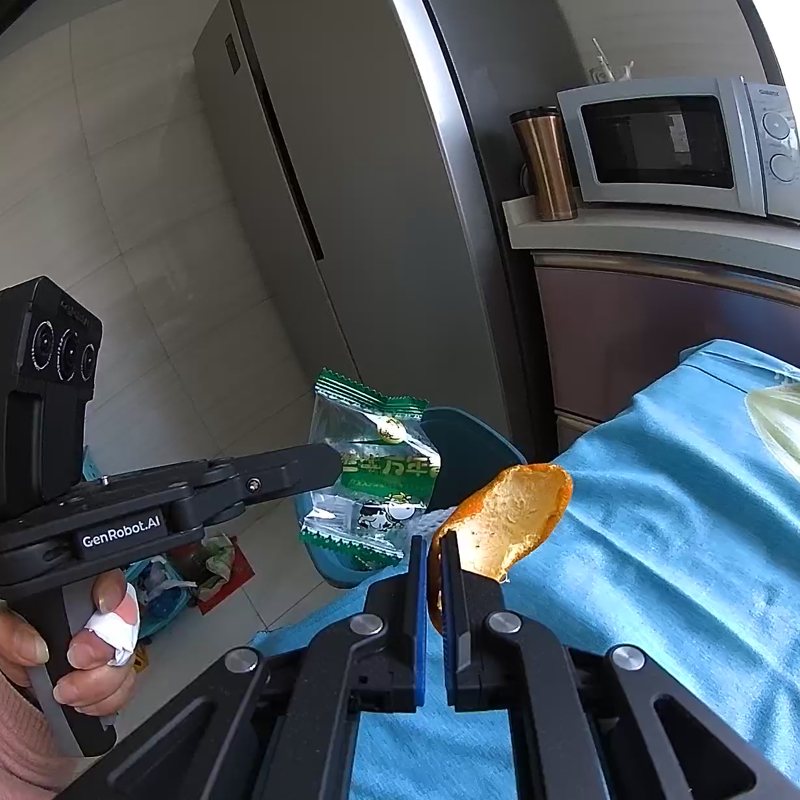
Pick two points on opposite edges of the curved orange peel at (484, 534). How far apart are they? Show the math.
Physical size: about 2.9 cm
Edge pixels: (457, 506), (514, 564)
Size in pixels = sqrt((514 - 457)^2 + (564 - 506)^2) = 81 px
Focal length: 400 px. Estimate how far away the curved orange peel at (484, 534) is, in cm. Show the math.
Depth = focal length * physical size / size in pixels = 400 * 2.9 / 81 = 14.3 cm
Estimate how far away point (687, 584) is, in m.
0.155
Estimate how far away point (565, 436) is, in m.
0.793
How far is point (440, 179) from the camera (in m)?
0.513
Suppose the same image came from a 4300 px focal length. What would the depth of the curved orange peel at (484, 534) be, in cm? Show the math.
Depth = focal length * physical size / size in pixels = 4300 * 2.9 / 81 = 154.0 cm
